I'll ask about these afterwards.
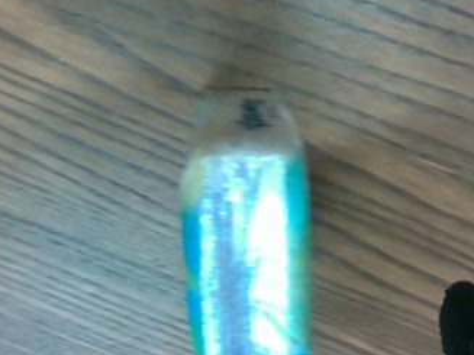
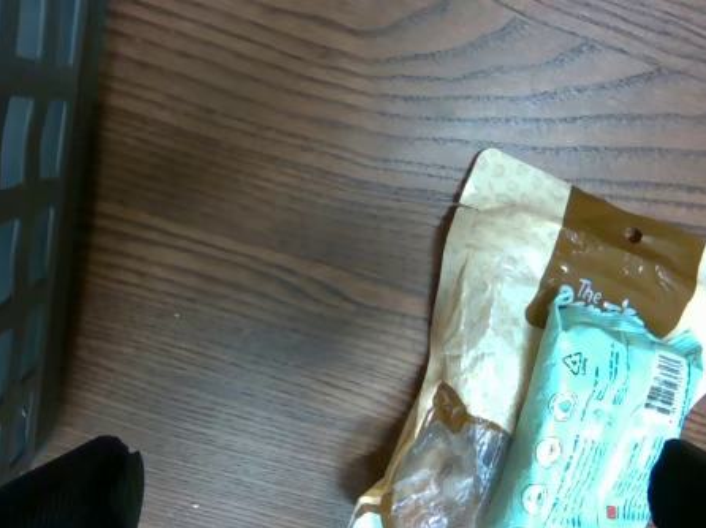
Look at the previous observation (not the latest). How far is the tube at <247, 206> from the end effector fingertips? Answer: 0.8 in
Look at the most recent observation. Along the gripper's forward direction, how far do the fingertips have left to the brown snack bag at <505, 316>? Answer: 4.5 in
